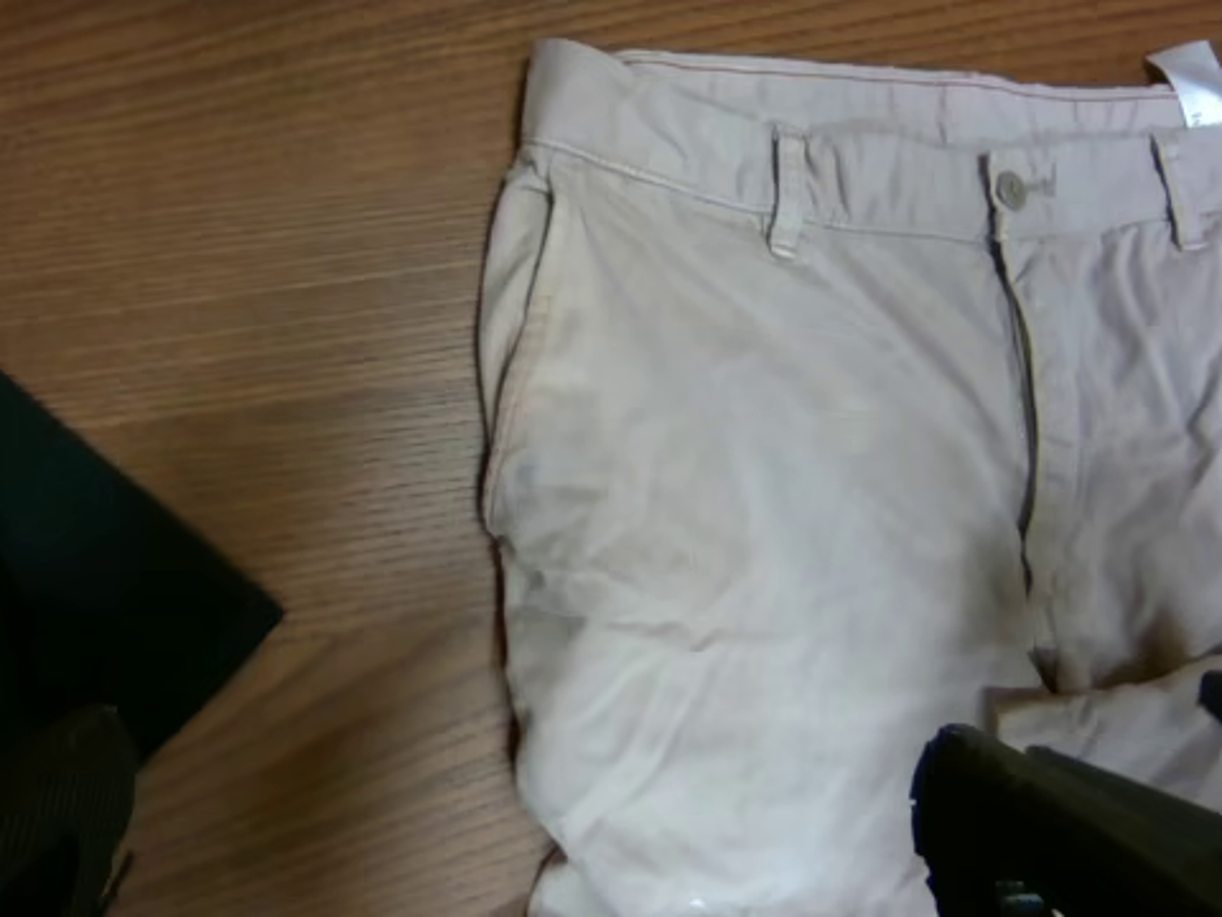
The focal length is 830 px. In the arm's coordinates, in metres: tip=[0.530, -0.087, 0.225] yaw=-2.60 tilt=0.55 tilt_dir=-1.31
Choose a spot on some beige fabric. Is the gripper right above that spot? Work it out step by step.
Beige fabric: pixel (841, 368)
Going straight down, the gripper lands at: (426, 589)
Error right in the image ≈ 0.175 m
Error up in the image ≈ 0.095 m
Image right, in the arm's axes = (cos(yaw), sin(yaw)) = (cos(-2.60), sin(-2.60)) = (-0.857, -0.516)
Image up, in the arm's axes = (-sin(yaw), cos(yaw)) = (0.516, -0.857)
Move = error right × image right + error up × image up = 0.175 × (-0.857, -0.516) + 0.095 × (0.516, -0.857) = (-0.101, -0.172) m
Goal = tip + move = (0.530, -0.087) + (-0.101, -0.172) = (0.429, -0.259) m
Distance to move = √((-0.101)² + (-0.172)²) = 0.199 m
Lined up (within 0.02 m)? 0.199 ≥ 0.02, so no
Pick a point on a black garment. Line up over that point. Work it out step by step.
Black garment: pixel (77, 602)
Going straight down, the gripper lands at: (426, 589)
Error right in the image ≈ -0.125 m
Error up in the image ≈ -0.004 m
Image right, in the arm's axes = (cos(yaw), sin(yaw)) = (cos(-2.60), sin(-2.60)) = (-0.857, -0.516)
Image up, in the arm's axes = (-sin(yaw), cos(yaw)) = (0.516, -0.857)
Move = error right × image right + error up × image up = -0.125 × (-0.857, -0.516) + (-0.004) × (0.516, -0.857) = (0.105, 0.068) m
Goal = tip + move = (0.530, -0.087) + (0.105, 0.068) = (0.635, -0.019) m
Distance to move = √(0.105² + 0.068²) = 0.125 m
Already lined up (within 0.02 m)? 0.125 ≥ 0.02, so no
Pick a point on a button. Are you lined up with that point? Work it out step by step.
Button: pixel (1011, 187)
Going straight down, the gripper lands at: (426, 589)
Error right in the image ≈ 0.260 m
Error up in the image ≈ 0.181 m
Image right, in the arm's axes = (cos(yaw), sin(yaw)) = (cos(-2.60), sin(-2.60)) = (-0.857, -0.516)
Image up, in the arm's axes = (-sin(yaw), cos(yaw)) = (0.516, -0.857)
Move = error right × image right + error up × image up = 0.260 × (-0.857, -0.516) + 0.181 × (0.516, -0.857) = (-0.129, -0.289) m
Goal = tip + move = (0.530, -0.087) + (-0.129, -0.289) = (0.401, -0.376) m
Distance to move = √((-0.129)² + (-0.289)²) = 0.316 m
Lined up (within 0.02 m)? 0.316 ≥ 0.02, so no
